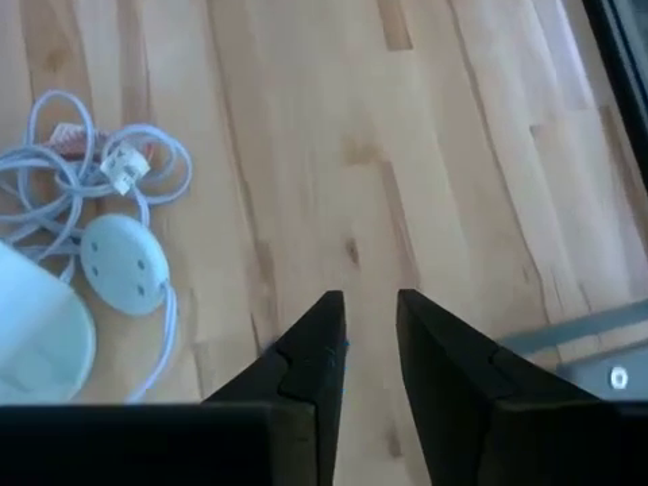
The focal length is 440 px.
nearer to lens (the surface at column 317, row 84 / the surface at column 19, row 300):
the surface at column 19, row 300
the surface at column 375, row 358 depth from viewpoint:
32.6 cm
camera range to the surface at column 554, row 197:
36.9 cm
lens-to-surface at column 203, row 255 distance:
32.4 cm
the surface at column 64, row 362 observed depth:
28.7 cm
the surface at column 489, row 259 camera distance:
35.1 cm
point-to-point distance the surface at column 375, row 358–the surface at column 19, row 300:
22.4 cm
